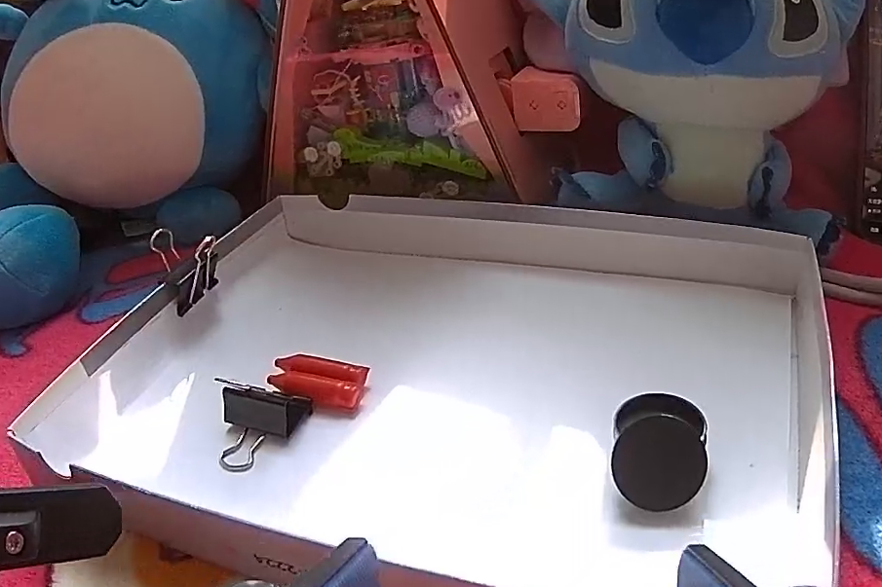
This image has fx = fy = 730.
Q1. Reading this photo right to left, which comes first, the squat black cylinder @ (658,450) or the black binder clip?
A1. The squat black cylinder

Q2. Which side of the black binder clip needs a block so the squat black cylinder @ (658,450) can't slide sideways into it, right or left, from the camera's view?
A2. Right

